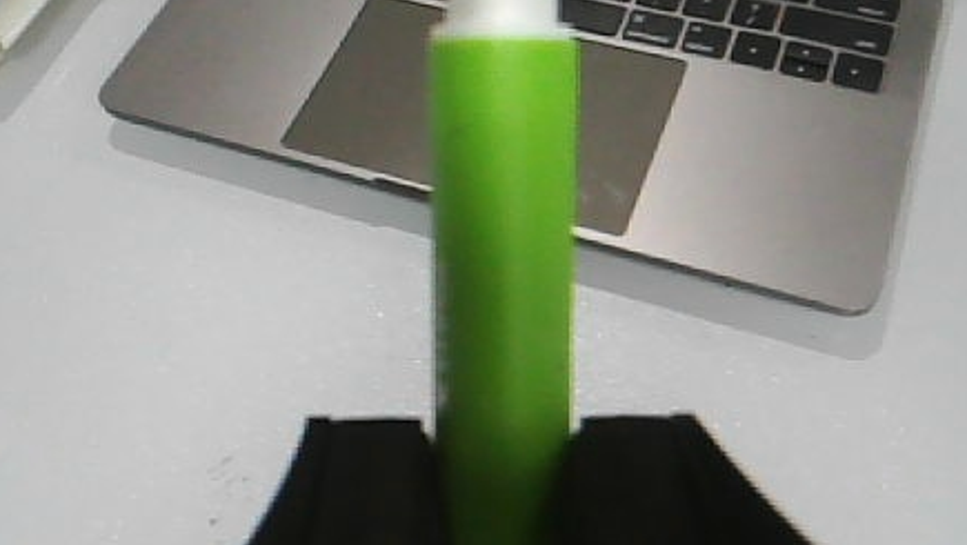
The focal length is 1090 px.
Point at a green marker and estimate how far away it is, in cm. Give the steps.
Position in the image: (503, 54)
Edges: (439, 372), (570, 372)
Size in the image = 570 − 439 = 131 px
Actual size ≈ 1.3 cm
Depth = focal length × actual size ÷ size in the image = 1090 × 1.3 ÷ 131 = 10.8 cm
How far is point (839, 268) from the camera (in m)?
0.361
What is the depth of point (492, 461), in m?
0.108
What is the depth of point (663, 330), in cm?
36.5
